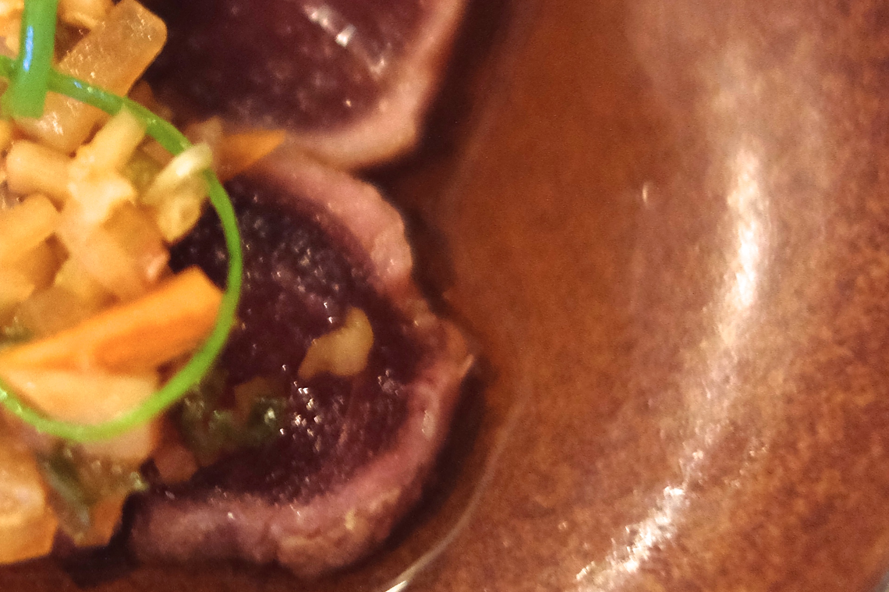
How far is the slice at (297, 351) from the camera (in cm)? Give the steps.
Endpoints: (298, 149), (174, 561)
Real size ~ 4.6 cm
Apparent size = sqrt((298 - 174)**2 + (561 - 149)**2) = 430 px
Focal length ~ 3340 px
Depth = focal length * real size / apparent size = 3340 * 4.6 / 430 = 35.7 cm
